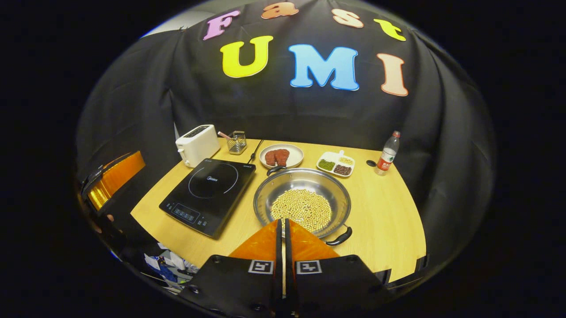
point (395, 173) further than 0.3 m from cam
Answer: Yes
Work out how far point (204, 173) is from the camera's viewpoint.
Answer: About 0.493 m
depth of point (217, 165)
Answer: About 0.540 m
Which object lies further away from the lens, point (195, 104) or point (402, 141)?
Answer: Point (195, 104)
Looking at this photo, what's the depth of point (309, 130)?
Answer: About 0.778 m
